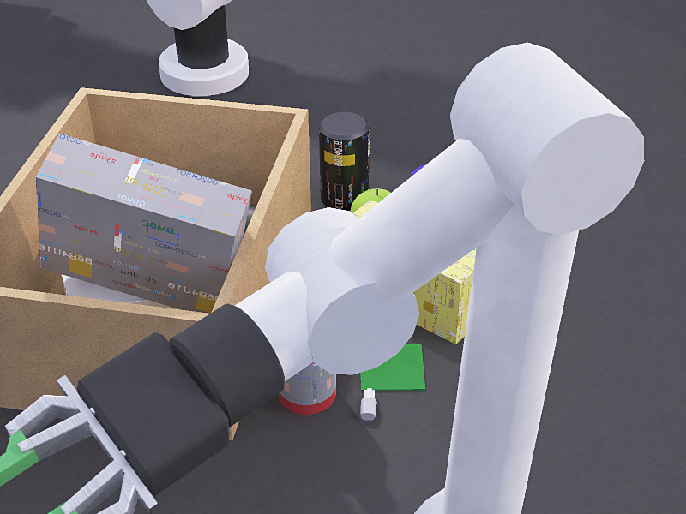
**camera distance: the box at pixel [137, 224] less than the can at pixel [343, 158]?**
yes

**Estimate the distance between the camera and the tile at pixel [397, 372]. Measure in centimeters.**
about 123 centimeters

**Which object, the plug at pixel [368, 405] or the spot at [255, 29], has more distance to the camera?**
the spot at [255, 29]

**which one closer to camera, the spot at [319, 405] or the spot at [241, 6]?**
the spot at [319, 405]

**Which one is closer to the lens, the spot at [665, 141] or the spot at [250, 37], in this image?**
the spot at [665, 141]

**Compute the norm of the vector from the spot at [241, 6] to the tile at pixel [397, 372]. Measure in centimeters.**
about 96 centimeters

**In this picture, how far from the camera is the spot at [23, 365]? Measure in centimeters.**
about 114 centimeters

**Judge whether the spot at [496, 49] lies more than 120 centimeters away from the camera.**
yes

